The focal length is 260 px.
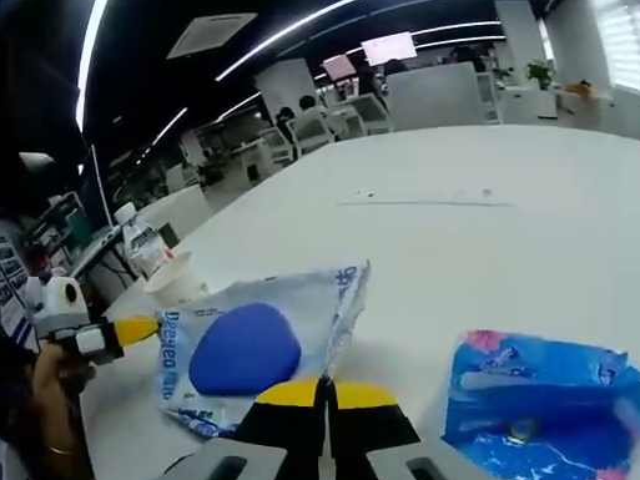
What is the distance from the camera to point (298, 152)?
116.80 inches

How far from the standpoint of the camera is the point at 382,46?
2.511 metres

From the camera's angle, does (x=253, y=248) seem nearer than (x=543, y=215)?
No

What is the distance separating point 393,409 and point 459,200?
348mm

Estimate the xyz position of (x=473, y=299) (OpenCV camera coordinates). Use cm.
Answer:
(13.4, 5.0, 19.8)

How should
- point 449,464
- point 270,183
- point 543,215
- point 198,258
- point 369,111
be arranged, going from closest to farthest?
point 449,464, point 543,215, point 198,258, point 270,183, point 369,111

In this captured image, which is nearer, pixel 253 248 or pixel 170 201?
pixel 253 248

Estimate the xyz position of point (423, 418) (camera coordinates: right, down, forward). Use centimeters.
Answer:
(6.8, 11.4, 13.3)

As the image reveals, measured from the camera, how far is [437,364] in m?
0.163

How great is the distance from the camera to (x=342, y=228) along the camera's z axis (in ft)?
1.294

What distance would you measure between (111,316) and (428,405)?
25.55 inches

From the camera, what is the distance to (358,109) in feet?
7.666

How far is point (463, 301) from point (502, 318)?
4.0 cm

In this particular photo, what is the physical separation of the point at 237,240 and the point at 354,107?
2319 millimetres

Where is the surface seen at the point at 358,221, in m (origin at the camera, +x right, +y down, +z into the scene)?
(0.059, -0.029, 0.398)

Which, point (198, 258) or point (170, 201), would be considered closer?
point (198, 258)

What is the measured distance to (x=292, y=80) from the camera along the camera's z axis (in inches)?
166.88

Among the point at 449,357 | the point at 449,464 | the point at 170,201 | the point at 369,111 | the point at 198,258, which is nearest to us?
the point at 449,464

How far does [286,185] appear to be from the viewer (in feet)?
2.464

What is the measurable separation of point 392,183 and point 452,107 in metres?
0.830

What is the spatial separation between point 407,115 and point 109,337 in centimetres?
134.0

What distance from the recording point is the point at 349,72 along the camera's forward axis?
115.27 inches

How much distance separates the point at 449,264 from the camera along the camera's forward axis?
0.247 m
